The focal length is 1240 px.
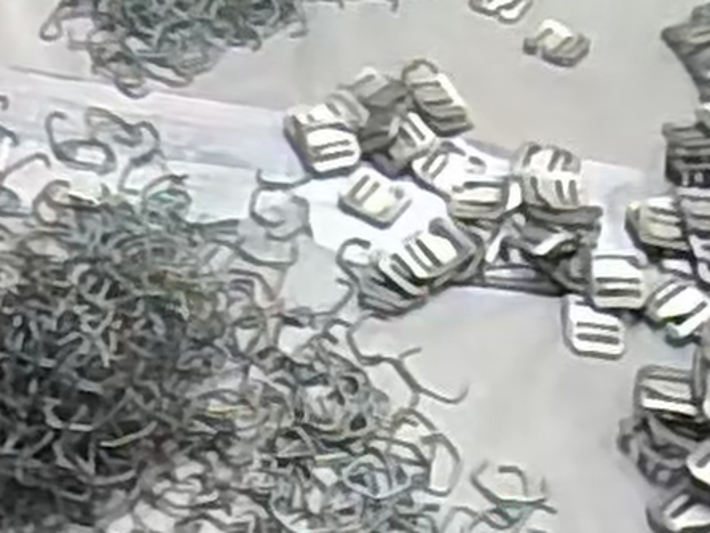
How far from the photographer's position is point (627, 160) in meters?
0.695

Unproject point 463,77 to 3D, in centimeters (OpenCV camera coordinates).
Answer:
(6.5, -11.3, 74.8)

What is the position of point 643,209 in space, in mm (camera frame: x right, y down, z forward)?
(152, -30, 657)

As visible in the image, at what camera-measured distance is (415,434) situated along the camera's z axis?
0.567 m

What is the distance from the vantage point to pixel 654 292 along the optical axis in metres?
0.619

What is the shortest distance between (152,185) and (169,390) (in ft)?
0.489

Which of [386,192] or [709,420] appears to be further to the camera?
[386,192]

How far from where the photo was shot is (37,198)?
0.670 m

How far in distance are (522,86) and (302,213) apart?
0.554ft

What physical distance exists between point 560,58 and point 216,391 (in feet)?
1.061

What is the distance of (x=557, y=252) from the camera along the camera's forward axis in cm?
63.5

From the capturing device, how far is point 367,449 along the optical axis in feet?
1.840

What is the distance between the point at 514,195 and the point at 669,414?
156 millimetres

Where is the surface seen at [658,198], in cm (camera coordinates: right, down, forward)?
(16.1, -3.6, 66.3)

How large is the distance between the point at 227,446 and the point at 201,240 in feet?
0.435

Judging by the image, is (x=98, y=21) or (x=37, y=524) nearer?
(x=37, y=524)

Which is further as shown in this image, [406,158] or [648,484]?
[406,158]

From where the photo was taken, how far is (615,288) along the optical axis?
615mm

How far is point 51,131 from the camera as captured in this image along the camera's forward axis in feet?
2.319

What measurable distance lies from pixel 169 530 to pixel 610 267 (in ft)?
0.840

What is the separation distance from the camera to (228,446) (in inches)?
21.94

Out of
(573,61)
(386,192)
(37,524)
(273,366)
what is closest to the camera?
(37,524)

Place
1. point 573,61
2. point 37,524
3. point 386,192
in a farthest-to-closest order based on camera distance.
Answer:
point 573,61
point 386,192
point 37,524
